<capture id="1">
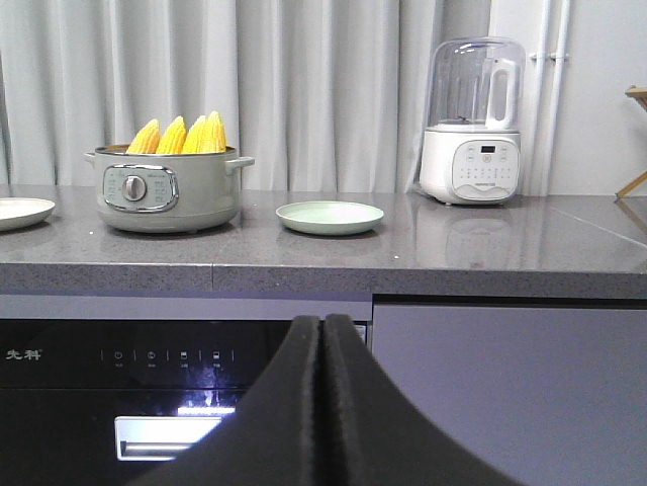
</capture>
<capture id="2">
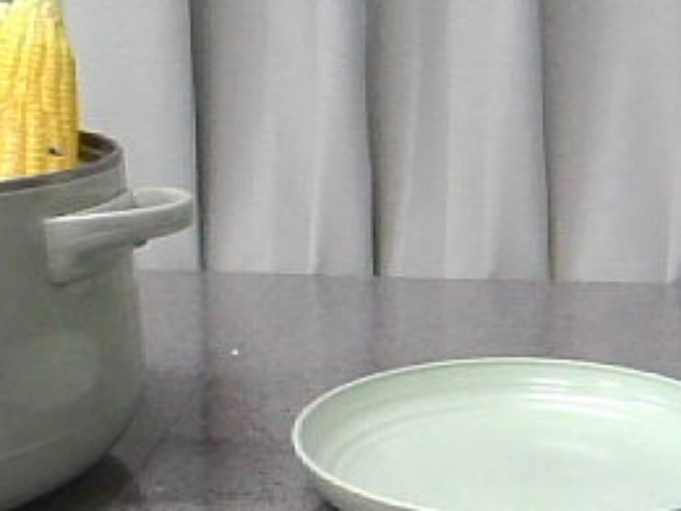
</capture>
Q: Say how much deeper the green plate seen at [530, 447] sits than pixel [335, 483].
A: Approximately 8.8 centimetres.
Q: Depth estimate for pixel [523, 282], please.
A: Approximately 93.7 centimetres.
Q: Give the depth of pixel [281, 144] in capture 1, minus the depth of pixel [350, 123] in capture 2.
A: 35.4 centimetres.
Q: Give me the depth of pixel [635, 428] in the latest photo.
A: Approximately 57.9 centimetres.
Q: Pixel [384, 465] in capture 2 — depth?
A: Approximately 55.5 centimetres.
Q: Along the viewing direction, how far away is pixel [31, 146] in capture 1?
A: Approximately 128.5 centimetres.
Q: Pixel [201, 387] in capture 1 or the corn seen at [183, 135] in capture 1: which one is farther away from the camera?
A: The corn seen at [183, 135] in capture 1.
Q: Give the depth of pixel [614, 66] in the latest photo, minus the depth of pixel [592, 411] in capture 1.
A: 14.3 centimetres.
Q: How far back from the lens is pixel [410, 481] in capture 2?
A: Approximately 54.2 centimetres.
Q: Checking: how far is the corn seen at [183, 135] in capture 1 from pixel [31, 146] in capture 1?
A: Approximately 56.9 centimetres.
